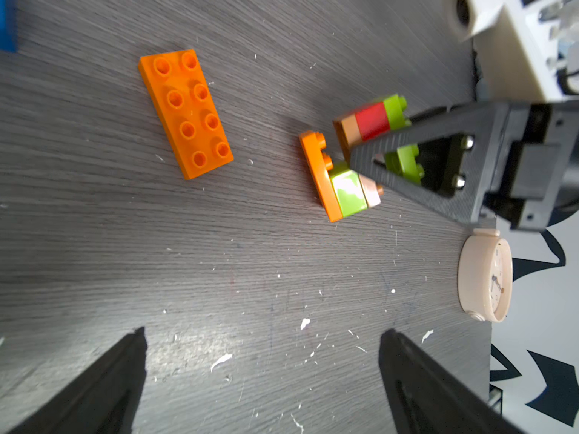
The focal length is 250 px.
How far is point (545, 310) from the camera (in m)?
0.474
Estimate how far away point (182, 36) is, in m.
0.152
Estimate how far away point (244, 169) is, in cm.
17.6
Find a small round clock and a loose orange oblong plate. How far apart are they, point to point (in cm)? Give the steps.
Small round clock: at (486, 276), depth ~ 36.7 cm
Loose orange oblong plate: at (186, 112), depth ~ 14.3 cm
Offset across the image ~ 39.8 cm
Depth offset = 36.7 - 14.3 = 22.4 cm
Distance = sqrt(offset across the image**2 + depth offset**2) = sqrt(39.8**2 + 22.4**2) = 45.7 cm
